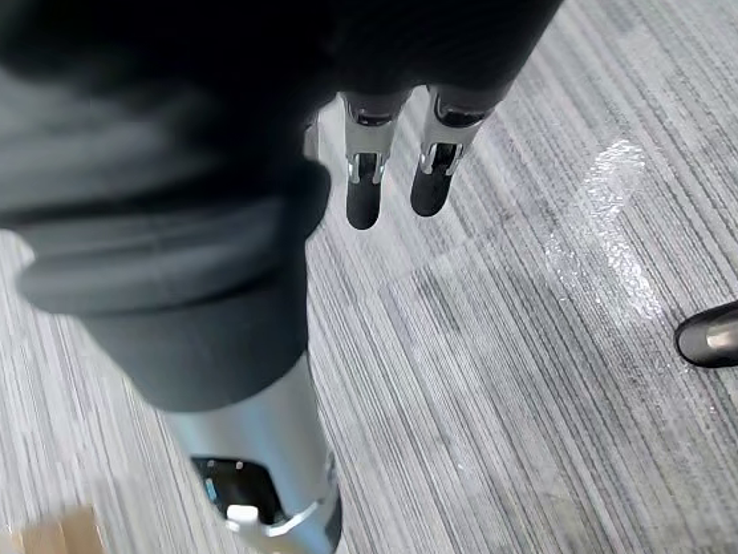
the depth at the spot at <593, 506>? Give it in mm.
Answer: ~552 mm.
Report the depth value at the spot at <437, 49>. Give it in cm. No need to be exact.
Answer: ~7 cm.
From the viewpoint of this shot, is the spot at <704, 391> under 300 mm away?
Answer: No.
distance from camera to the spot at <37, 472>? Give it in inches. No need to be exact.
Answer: ~48 in.
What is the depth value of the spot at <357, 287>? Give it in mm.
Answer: ~657 mm.
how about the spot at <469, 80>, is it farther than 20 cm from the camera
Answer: No.
